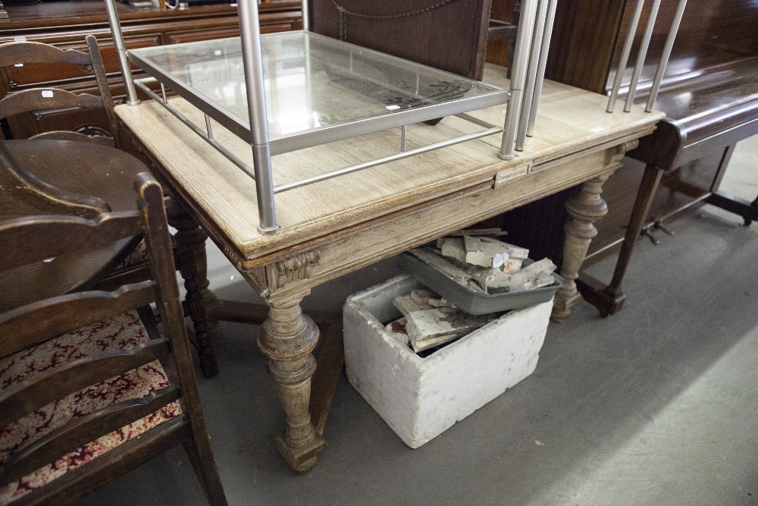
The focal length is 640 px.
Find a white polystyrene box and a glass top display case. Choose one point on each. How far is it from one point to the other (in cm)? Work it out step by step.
White polystyrene box: pixel (439, 372), depth: about 184.8 cm
Glass top display case: pixel (313, 86), depth: about 166.7 cm
Offset in the image plane: about 85.0 cm
Depth offset = 184.8 - 166.7 = 18.1 cm
Distance = sqrt(offset in the image plane^2 + depth offset^2) = sqrt(85.0^2 + 18.1^2) = 86.9 cm
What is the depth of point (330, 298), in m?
2.695
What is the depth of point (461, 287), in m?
1.968
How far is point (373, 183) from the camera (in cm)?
151.9
